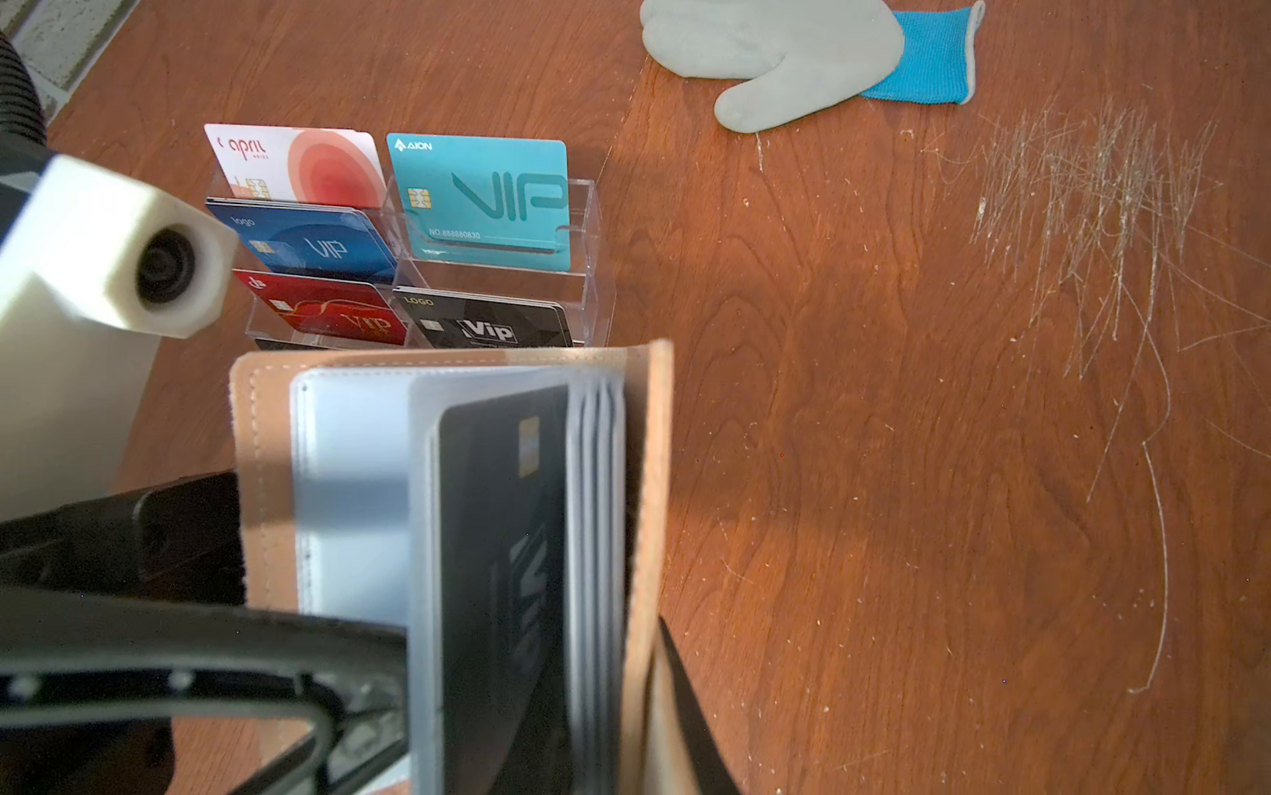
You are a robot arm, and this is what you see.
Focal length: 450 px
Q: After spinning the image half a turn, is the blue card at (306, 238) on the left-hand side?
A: no
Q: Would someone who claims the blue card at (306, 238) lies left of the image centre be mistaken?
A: no
